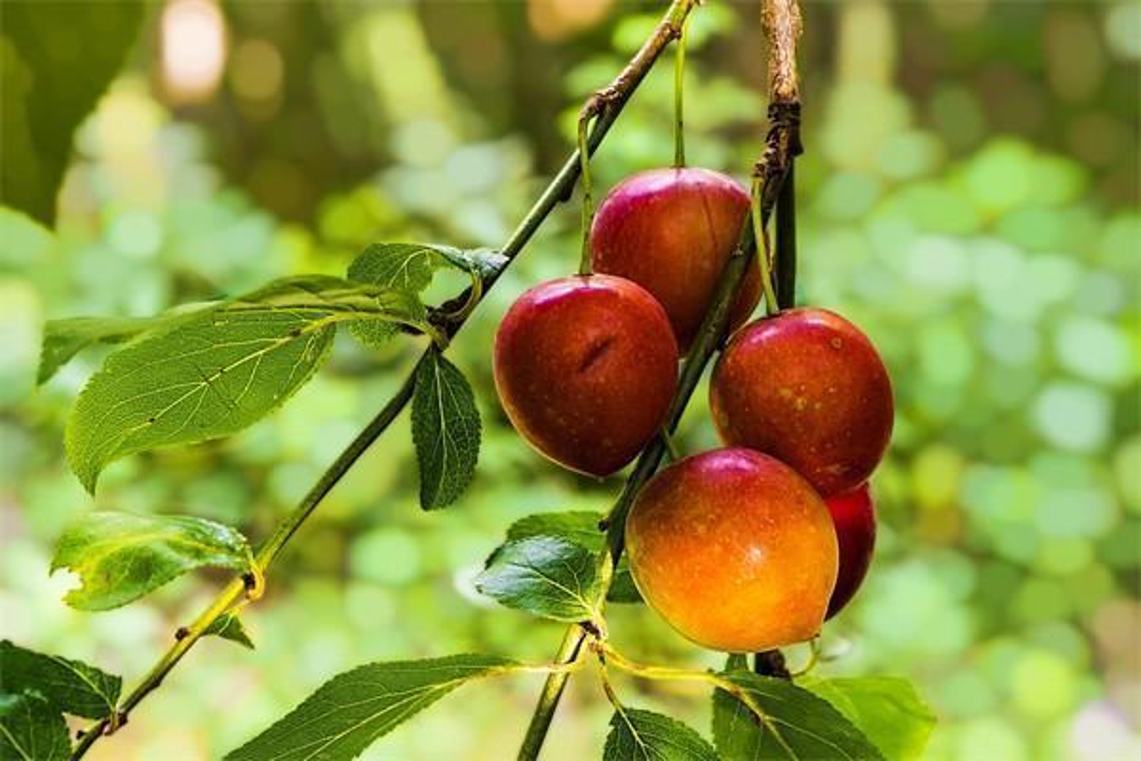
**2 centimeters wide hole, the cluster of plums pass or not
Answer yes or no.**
no

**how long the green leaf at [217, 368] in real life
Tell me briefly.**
About 5.1 centimeters.

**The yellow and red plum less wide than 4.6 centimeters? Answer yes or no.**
yes

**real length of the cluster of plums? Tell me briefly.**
It comes to about 7.0 centimeters.

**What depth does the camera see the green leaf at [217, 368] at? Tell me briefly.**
Looks like 30.0 centimeters.

